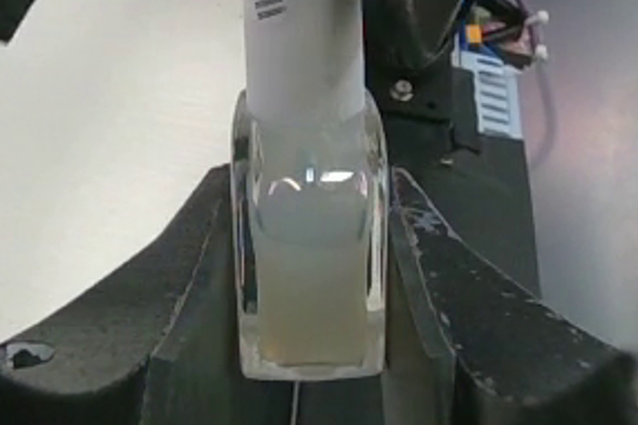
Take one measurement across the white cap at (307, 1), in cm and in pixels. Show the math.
Real size: about 1.4 cm
Edge pixels: (244, 4), (358, 0)
Size in the image = sqrt((358 - 244)^2 + (4 - 0)^2) = 114 px
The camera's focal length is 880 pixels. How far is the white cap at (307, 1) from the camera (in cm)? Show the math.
Depth = focal length * real size / size in the image = 880 * 1.4 / 114 = 10.8 cm
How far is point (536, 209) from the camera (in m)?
0.531
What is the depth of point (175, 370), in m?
0.073
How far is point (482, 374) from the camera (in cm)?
6.9
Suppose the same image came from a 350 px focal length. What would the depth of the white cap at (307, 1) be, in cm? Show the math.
Depth = focal length * real size / size in the image = 350 * 1.4 / 114 = 4.3 cm
